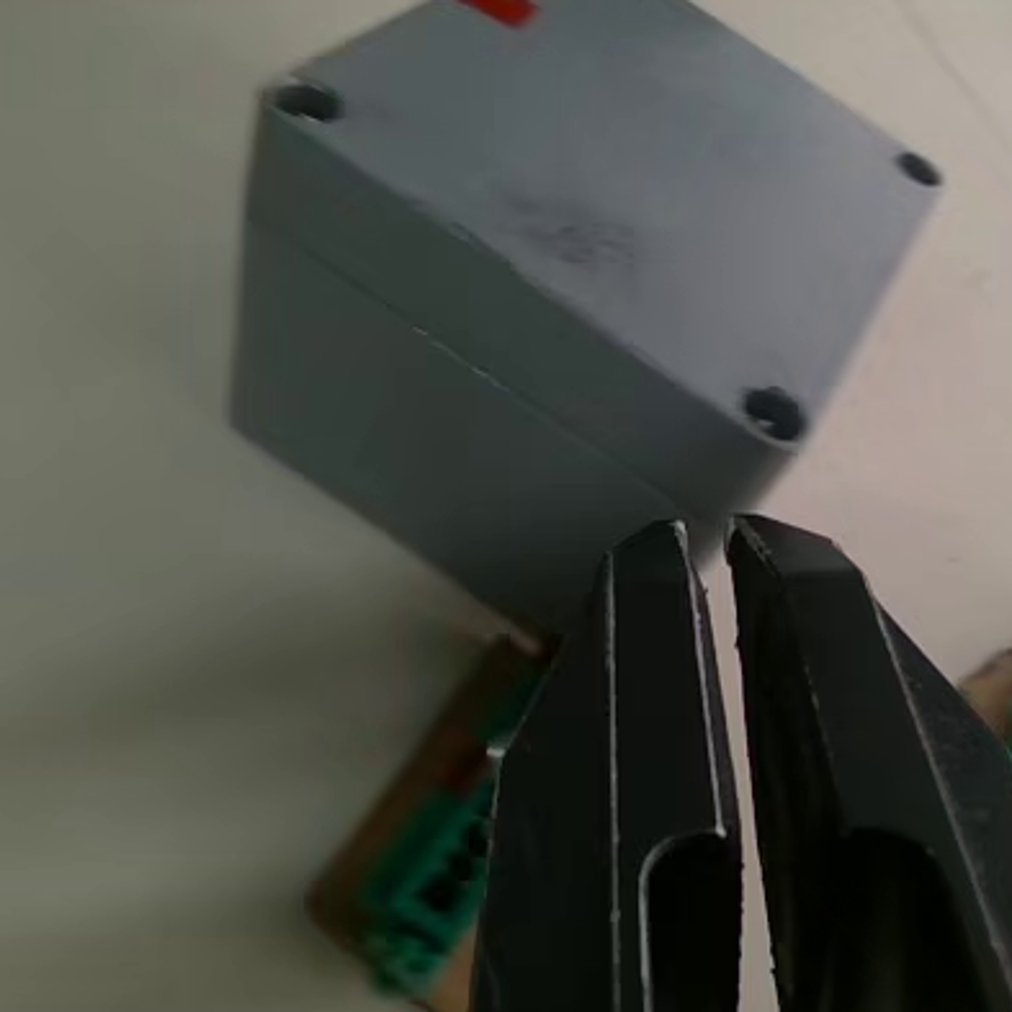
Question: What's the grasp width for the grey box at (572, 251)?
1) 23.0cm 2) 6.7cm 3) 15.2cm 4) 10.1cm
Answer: 2

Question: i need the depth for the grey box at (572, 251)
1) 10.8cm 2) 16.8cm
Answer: 1

